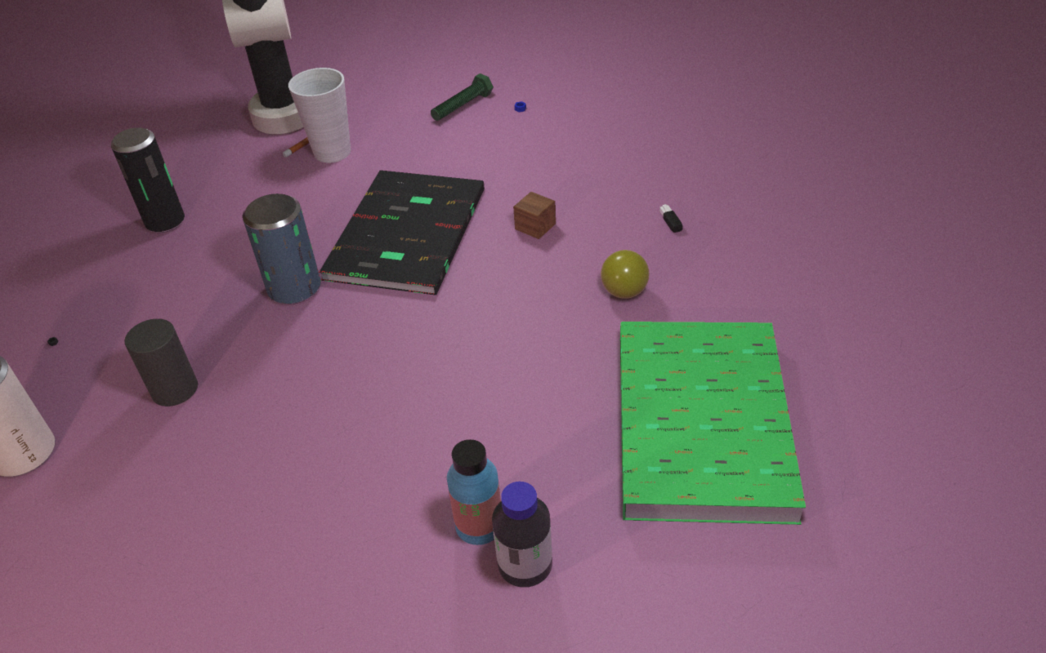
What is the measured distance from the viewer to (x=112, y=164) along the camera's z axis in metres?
1.358

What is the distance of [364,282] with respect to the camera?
44.63 inches

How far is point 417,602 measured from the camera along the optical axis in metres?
0.825

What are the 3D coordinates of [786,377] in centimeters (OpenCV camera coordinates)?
(28.3, 5.5, 99.4)

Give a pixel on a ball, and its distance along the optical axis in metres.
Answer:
(624,273), 1.056 metres

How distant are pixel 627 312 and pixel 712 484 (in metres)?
0.275

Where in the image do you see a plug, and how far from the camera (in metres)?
(671, 219), 1.180 metres

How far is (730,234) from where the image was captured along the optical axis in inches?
46.07

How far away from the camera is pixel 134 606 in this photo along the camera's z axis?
0.837 metres

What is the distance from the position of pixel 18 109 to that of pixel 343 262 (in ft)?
2.390

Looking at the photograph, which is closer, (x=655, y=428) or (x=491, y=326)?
(x=655, y=428)

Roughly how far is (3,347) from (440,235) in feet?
1.750

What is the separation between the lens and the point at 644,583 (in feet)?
2.715

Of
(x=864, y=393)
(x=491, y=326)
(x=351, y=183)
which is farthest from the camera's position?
(x=351, y=183)

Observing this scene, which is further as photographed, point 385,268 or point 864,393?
point 385,268

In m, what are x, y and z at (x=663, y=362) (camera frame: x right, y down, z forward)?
(0.149, 0.038, 0.981)

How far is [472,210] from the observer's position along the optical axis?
1224 mm

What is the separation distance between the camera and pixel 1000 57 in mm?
1446

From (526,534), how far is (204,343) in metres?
0.503
